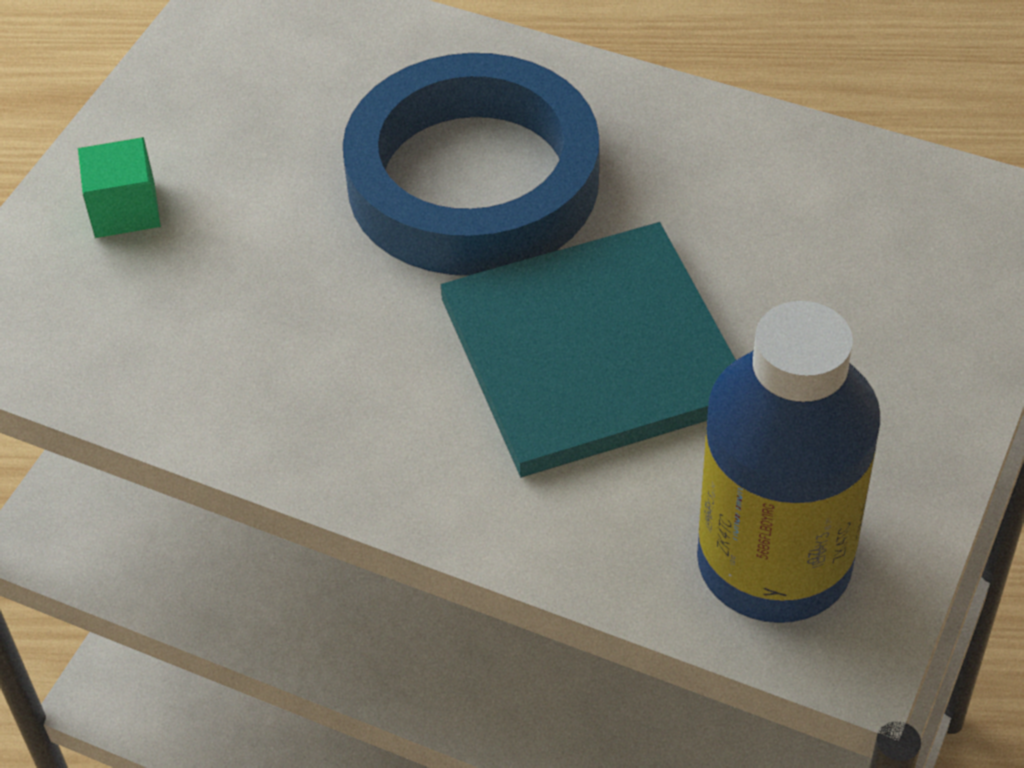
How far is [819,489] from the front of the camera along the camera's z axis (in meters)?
0.645

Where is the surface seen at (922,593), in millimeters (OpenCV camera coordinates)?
(145, 74, 713)

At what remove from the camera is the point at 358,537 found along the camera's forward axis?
73.5cm

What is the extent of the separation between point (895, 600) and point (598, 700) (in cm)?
18.1

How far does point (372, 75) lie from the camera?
0.886 metres

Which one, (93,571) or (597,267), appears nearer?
(597,267)

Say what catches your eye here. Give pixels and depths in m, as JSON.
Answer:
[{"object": "bottle", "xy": [787, 468], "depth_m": 0.639}]

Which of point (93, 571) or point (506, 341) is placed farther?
point (93, 571)

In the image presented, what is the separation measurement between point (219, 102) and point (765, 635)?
1.140 feet

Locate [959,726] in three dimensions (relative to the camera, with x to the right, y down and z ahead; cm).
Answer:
(25.9, 19.9, 117.1)

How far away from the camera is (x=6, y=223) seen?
83.7cm

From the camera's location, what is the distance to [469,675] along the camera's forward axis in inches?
33.93

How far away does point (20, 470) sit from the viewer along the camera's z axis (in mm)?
1315

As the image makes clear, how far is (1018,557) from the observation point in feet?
4.104

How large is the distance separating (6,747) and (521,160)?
21.59 inches

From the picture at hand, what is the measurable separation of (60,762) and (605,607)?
444 millimetres

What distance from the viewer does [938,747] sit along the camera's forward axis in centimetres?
115.2

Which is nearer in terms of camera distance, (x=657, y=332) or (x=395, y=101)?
(x=657, y=332)
